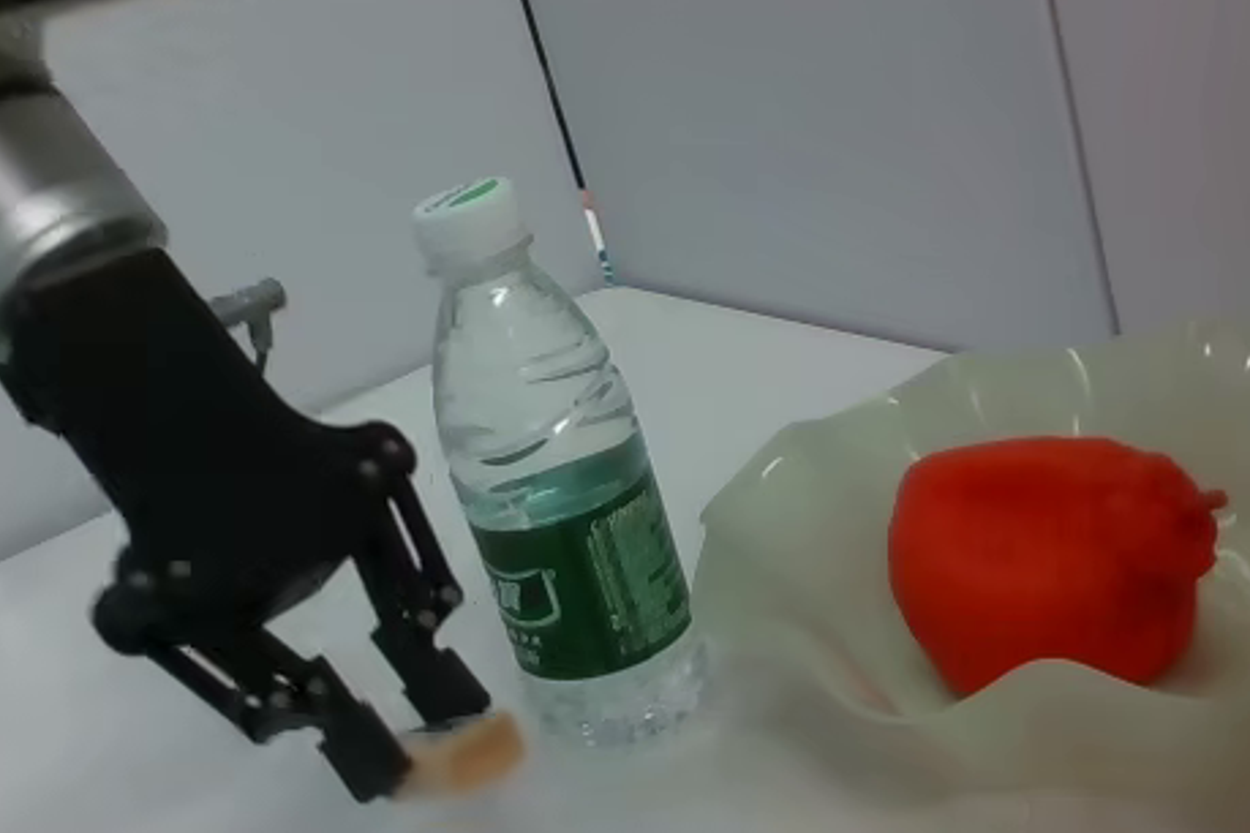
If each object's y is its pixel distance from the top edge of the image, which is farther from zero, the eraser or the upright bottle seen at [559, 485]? The eraser.
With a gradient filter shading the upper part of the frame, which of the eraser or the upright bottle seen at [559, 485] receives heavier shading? The upright bottle.
